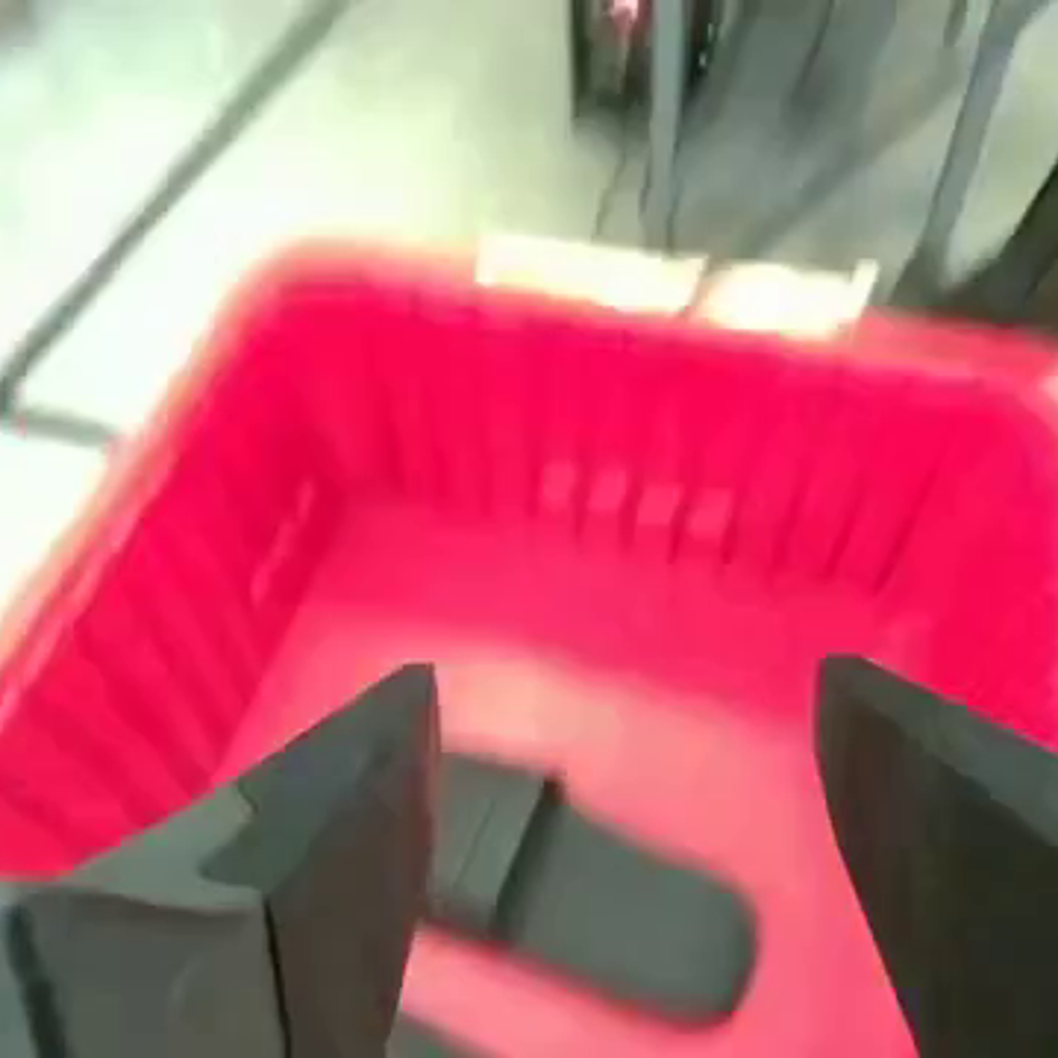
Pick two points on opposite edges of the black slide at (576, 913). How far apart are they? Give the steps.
Physical span ≈ 7.6 cm
Endpoints: (553, 970), (611, 832)
Span in the image = √((611 − 553)² + (970 − 832)²) = 150 px
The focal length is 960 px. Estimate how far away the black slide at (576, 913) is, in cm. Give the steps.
Distance = focal length × physical span ÷ span in the image = 960 × 7.6 ÷ 150 = 48.6 cm
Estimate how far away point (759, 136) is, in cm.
222.8
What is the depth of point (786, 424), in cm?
51.8
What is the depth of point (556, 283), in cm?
49.4
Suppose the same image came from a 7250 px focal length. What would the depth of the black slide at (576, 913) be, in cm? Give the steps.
Distance = focal length × physical span ÷ span in the image = 7250 × 7.6 ÷ 150 = 367.3 cm
